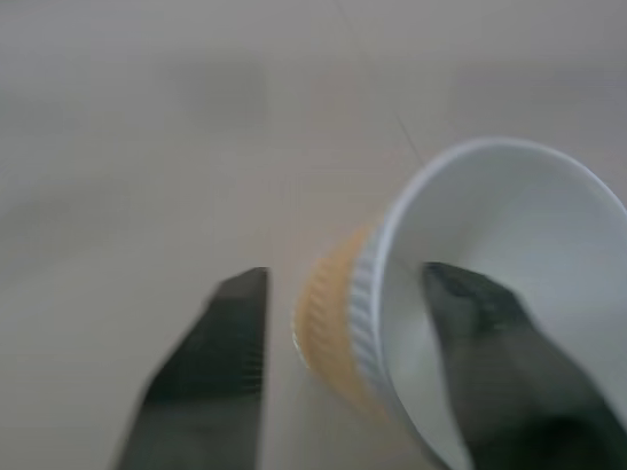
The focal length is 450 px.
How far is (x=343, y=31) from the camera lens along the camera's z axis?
0.688ft

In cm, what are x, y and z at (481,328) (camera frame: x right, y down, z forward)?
(2.7, 1.5, 7.2)

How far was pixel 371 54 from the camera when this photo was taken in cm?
21.3

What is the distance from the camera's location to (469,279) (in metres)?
0.083

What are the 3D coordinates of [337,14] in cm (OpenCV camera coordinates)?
(1.1, -10.3, 21.0)

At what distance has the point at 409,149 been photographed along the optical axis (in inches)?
8.28

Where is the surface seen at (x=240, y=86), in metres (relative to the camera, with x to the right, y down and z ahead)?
(-0.030, -0.060, 0.184)

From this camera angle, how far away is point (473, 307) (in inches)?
3.00

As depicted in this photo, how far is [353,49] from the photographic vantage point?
0.210 m

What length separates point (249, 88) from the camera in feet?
0.608

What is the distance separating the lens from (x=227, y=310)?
0.075 metres

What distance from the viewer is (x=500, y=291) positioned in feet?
0.256

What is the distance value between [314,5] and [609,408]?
0.197 meters
